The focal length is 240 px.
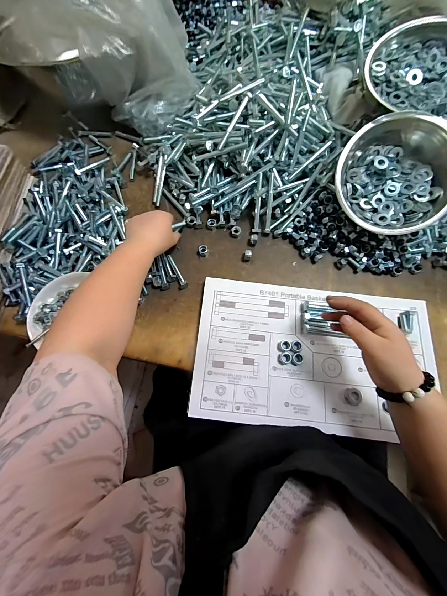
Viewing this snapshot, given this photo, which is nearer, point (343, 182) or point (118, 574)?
point (118, 574)

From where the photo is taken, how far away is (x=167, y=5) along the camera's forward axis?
1.444 feet

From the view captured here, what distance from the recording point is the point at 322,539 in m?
0.170

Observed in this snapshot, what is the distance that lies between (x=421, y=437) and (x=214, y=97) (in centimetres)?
57.5

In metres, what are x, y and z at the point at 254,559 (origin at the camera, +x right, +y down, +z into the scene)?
(0.021, 0.172, 0.158)

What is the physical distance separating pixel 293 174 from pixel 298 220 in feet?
0.296

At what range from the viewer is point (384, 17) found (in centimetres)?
47.5

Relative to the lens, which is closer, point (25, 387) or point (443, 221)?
point (25, 387)

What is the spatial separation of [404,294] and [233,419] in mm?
369

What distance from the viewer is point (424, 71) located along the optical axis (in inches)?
17.21

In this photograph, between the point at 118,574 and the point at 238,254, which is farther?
the point at 238,254

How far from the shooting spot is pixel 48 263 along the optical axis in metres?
0.421

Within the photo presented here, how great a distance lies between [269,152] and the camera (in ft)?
1.497

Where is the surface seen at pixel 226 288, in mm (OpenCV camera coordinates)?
(5, -17, 421)

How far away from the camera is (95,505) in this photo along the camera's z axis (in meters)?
0.146

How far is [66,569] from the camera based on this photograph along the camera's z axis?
4.59 inches

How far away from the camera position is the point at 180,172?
0.485 meters

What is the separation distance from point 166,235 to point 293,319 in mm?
254

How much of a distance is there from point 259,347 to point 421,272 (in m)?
0.340

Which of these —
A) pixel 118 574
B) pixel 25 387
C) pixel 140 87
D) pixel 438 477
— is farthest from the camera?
pixel 140 87

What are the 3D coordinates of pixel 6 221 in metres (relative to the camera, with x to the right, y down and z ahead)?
(-0.377, -0.132, 0.418)

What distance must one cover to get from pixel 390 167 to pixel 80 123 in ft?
2.110

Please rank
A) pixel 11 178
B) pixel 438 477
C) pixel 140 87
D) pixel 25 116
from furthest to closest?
1. pixel 25 116
2. pixel 140 87
3. pixel 11 178
4. pixel 438 477
